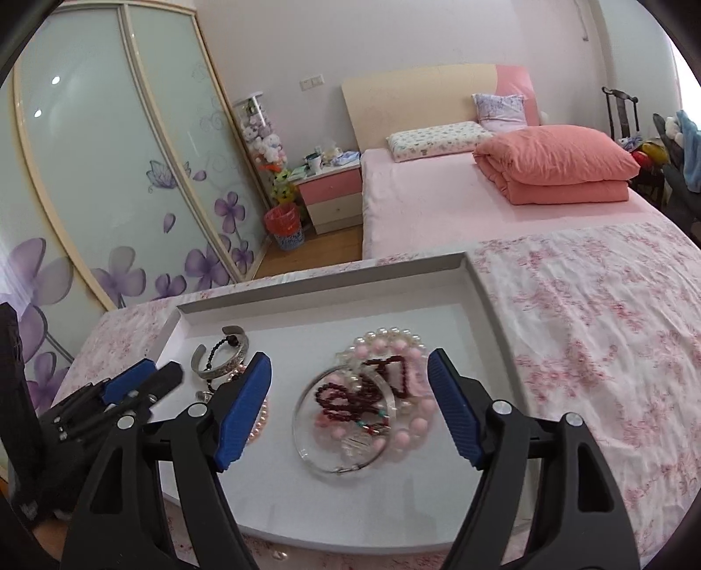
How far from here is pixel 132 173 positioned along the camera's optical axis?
879 millimetres

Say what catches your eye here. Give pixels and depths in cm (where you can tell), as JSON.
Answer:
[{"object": "white tray", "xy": [386, 302], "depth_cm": 23.5}, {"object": "large silver bangle", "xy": [306, 447]}]

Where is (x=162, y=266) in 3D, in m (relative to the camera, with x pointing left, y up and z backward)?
(0.894, 0.086, -1.064)

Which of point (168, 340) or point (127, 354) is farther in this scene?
point (127, 354)

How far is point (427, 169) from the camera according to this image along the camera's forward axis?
128.1 centimetres

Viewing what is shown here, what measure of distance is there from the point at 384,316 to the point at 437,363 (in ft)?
0.407

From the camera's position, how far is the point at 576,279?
7.45 inches

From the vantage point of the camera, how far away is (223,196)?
158.1 centimetres

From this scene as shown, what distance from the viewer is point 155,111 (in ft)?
3.028

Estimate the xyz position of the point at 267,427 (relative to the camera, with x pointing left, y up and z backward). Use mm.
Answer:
(61, -106, -174)

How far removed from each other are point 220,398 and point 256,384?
19 millimetres

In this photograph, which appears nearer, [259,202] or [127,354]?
[127,354]

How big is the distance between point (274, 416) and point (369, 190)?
1237 mm

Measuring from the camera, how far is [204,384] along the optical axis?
0.721ft

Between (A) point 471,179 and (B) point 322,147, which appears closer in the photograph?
(A) point 471,179

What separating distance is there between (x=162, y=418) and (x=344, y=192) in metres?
1.741

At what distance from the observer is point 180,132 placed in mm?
1170

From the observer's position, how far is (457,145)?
4.431 ft
